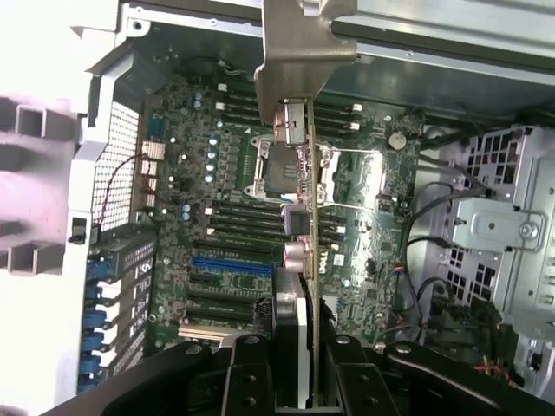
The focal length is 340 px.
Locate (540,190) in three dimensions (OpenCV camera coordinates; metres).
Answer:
(0.248, -0.020, 0.318)

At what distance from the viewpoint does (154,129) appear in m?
0.370

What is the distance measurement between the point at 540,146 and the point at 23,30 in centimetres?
55.6

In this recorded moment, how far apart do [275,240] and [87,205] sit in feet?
0.675

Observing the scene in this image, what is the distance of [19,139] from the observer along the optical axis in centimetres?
38.7

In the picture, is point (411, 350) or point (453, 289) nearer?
point (411, 350)

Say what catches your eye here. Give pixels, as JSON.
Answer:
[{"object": "gpu", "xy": [302, 217]}]

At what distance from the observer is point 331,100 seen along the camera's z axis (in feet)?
1.241

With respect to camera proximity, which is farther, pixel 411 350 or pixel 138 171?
pixel 138 171

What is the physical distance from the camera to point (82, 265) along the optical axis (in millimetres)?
239

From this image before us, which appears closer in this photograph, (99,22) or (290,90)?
(290,90)

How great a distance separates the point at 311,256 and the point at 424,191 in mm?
315

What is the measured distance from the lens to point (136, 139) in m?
0.341

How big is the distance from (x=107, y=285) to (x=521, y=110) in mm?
421

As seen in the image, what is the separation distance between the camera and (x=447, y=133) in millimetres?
406

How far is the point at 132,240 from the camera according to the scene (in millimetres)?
331

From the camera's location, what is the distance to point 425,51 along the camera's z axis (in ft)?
0.771

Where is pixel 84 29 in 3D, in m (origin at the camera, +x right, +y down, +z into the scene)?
(-0.131, -0.125, 0.230)
